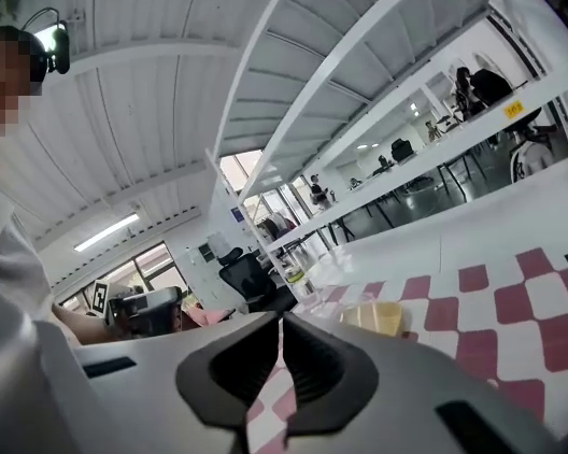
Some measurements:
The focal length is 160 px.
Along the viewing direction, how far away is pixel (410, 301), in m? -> approximately 0.300m
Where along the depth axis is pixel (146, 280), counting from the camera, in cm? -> approximately 312.2cm
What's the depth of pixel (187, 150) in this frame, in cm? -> approximately 212.3cm
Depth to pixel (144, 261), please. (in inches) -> approximately 126.9in
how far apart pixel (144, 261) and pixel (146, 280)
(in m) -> approximately 0.459m
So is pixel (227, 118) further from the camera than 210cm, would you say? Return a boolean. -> false
